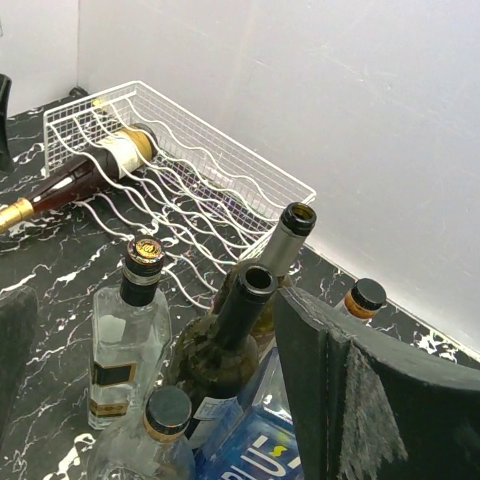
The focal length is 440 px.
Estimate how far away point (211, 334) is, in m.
0.36
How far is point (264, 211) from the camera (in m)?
0.81
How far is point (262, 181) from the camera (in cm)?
80.6
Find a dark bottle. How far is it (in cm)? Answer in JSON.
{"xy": [211, 369], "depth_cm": 35.6}
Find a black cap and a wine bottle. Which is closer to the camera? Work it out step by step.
Black cap: at (167, 405), depth ≈ 26.6 cm
Wine bottle: at (297, 220), depth ≈ 35.7 cm
Depths: 26.6 < 35.7
Answer: black cap
